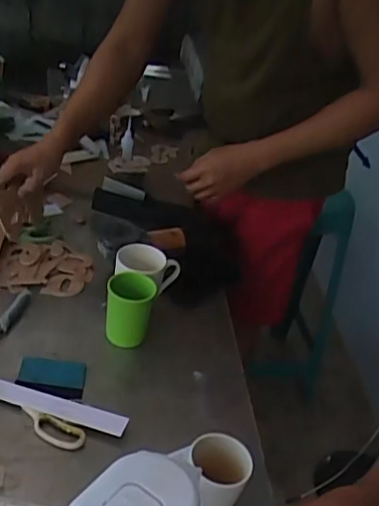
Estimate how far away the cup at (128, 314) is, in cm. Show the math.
Endpoints: (136, 272), (117, 347)
Actual size ≈ 12.3 cm
Size in pixels = √((136 − 117)² + (347 − 272)²) = 77 px
Focal length ≈ 570 px
Distance from the camera = focal length × actual size / size in pixels = 570 × 12.3 / 77 = 91.1 cm
